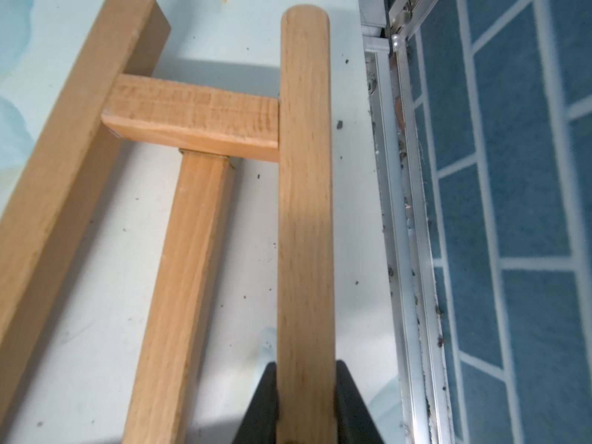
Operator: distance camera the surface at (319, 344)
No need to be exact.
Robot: Roughly 8 centimeters.
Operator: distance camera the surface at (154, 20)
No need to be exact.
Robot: Roughly 11 centimeters.
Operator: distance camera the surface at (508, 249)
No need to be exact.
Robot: Roughly 14 centimeters.
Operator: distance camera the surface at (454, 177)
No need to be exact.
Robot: Roughly 18 centimeters.
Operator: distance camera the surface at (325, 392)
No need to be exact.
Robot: Roughly 7 centimeters.
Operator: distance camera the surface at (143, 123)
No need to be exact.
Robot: Roughly 10 centimeters.
